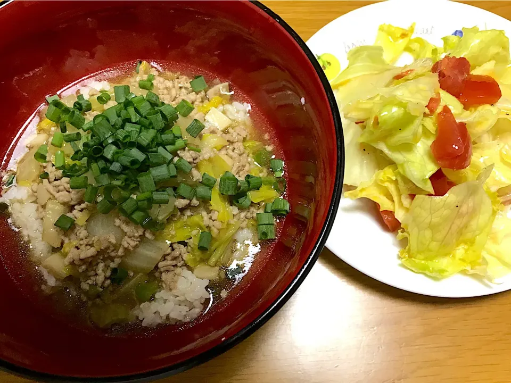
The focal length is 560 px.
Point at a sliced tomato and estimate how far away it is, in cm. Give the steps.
Pixel: (451, 142)
Opposite edges: (444, 106), (456, 169)
Span in the image = sqrt((456 - 444)^2 + (169 - 106)^2) = 64 px
Physical span: about 4.0 cm
Depth = focal length * physical span / span in the image = 560 * 4.0 / 64 = 35.0 cm
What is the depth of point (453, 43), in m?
0.388
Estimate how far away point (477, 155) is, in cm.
36.2
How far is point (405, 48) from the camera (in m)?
0.398
